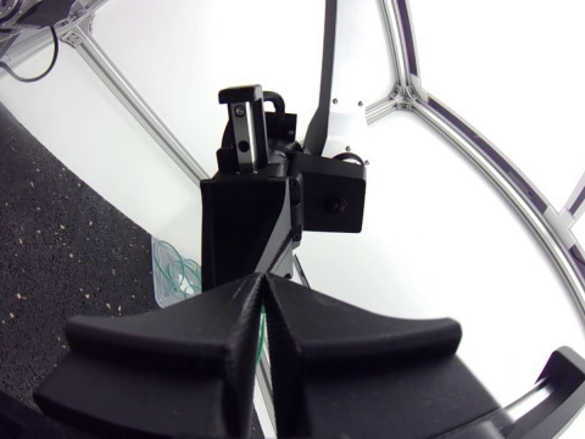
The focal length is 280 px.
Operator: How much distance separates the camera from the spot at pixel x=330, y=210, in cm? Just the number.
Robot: 19.0
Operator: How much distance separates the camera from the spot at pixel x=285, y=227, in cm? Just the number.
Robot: 15.2
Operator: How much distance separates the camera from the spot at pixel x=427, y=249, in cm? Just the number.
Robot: 62.2
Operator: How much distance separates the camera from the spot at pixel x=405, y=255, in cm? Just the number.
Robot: 63.6
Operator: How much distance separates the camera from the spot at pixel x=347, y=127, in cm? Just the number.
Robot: 27.0
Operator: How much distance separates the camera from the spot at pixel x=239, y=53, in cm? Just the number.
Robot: 60.5
